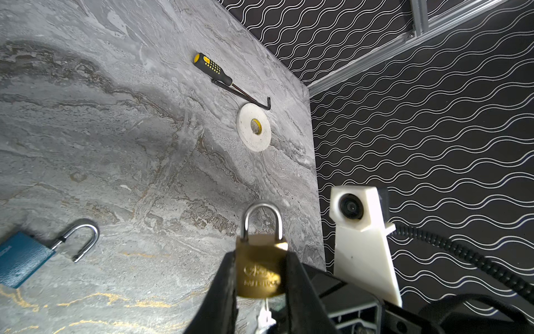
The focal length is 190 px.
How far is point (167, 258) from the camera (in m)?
0.282
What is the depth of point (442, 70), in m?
0.547
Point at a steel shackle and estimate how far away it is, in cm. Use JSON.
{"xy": [88, 223], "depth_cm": 22.1}
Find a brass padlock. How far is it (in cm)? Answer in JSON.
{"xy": [260, 249], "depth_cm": 8.4}
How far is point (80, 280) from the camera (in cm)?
21.3
